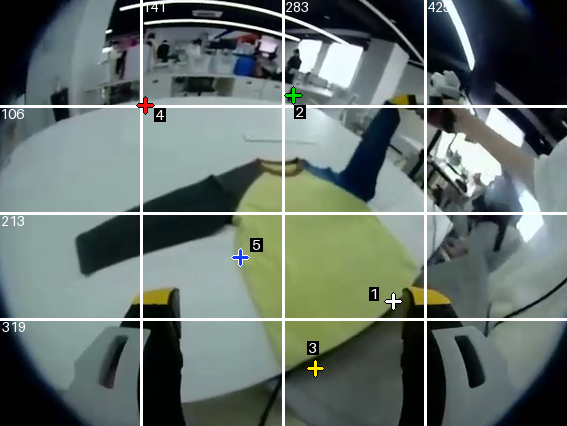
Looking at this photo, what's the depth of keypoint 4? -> 0.660 metres
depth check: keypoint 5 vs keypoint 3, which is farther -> keypoint 5
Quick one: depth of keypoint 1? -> 0.287 metres
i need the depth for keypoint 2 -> 3.049 metres
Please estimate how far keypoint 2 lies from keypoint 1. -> 3.587 metres
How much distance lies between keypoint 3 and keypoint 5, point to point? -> 0.198 metres
